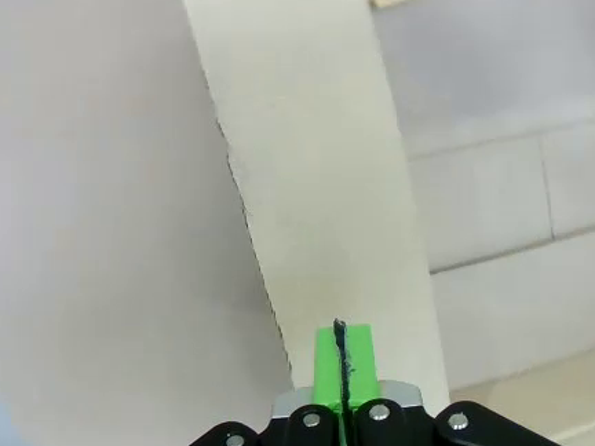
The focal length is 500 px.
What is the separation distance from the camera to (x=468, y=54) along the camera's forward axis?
362mm

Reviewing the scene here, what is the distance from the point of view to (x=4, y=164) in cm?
41.8

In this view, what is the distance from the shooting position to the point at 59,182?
16.43 inches

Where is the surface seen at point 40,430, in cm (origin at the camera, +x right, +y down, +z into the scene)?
(-30.6, 24.5, 50.0)

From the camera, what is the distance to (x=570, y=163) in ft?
1.23

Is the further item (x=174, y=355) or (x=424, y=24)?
(x=174, y=355)

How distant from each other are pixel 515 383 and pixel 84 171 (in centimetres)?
43.5

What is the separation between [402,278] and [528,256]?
0.17m

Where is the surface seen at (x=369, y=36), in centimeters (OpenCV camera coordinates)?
(4.0, -10.4, 26.2)

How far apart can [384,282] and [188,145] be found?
205 millimetres

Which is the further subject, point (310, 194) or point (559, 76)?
point (559, 76)

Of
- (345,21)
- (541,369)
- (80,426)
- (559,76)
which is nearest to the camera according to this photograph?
(345,21)

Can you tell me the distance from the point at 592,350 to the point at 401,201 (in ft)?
0.97

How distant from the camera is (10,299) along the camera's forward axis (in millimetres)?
455

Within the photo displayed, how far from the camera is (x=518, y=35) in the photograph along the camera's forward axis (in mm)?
354

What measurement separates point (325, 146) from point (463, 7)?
194 millimetres

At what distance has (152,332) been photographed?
1.467 ft

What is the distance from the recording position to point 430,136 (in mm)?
382

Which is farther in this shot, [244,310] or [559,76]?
[244,310]

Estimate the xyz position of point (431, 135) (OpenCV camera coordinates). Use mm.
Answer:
(107, -70, 381)

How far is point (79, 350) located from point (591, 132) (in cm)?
52.4

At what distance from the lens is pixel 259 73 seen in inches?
9.71

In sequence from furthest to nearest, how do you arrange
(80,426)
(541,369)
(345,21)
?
(80,426)
(541,369)
(345,21)
